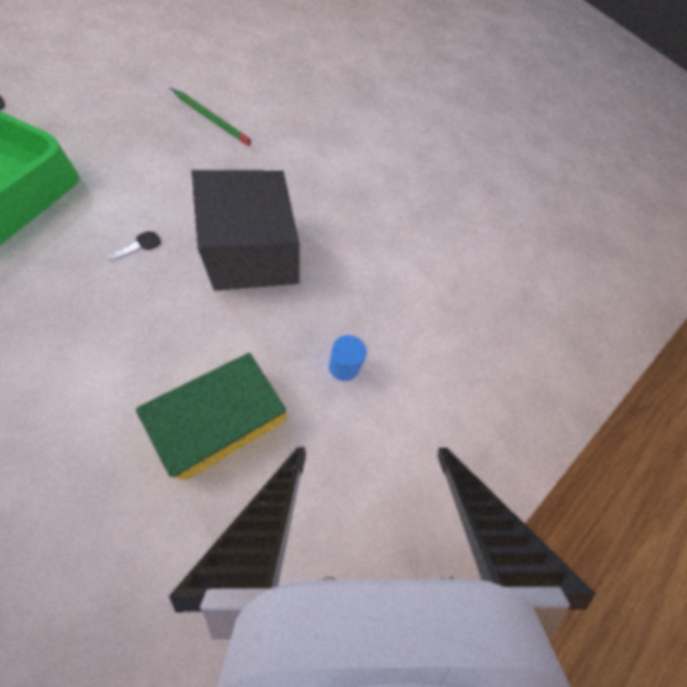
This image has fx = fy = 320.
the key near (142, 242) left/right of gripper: left
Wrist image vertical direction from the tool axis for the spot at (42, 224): up
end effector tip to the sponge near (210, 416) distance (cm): 13.9
